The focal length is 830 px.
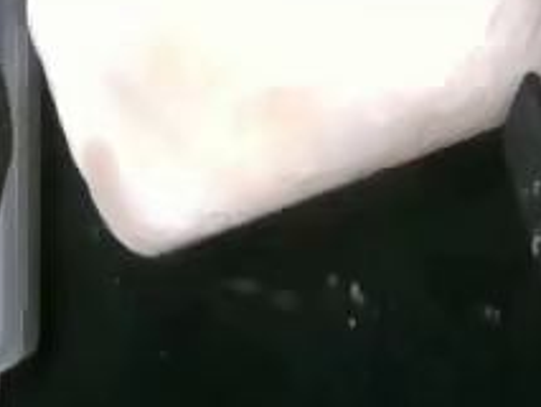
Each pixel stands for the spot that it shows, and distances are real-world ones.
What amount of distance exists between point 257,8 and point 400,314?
63 millimetres

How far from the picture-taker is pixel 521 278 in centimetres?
14.9

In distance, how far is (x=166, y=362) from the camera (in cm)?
16.9

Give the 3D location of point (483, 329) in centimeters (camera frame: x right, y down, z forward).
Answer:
(3.7, 2.2, 15.2)

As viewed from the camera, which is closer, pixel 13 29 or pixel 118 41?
pixel 118 41

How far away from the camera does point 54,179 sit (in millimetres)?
170

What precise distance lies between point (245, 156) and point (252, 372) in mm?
50

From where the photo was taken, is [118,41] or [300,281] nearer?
[118,41]

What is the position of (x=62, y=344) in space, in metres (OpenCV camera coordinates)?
(-0.044, 0.030, 0.175)

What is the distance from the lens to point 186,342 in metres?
0.167

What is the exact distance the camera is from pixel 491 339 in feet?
0.499

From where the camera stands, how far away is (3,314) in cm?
16.7

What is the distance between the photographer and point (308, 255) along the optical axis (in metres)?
0.159

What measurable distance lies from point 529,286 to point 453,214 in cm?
1.8

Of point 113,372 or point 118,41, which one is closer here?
point 118,41

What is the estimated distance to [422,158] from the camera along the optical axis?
151 millimetres

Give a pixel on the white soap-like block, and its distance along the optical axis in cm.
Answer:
(290, 11), 12.9 cm
